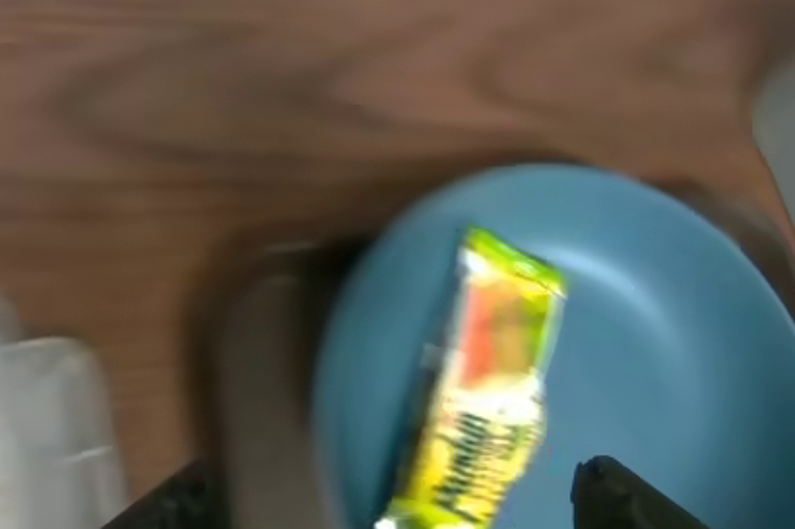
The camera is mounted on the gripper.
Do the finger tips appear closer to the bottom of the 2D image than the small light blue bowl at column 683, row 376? yes
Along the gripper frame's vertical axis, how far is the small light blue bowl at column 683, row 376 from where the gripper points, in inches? down 3.5 inches
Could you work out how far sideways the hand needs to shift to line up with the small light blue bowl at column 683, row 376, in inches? right 4.8 inches
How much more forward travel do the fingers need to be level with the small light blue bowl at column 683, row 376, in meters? around 0.151 meters
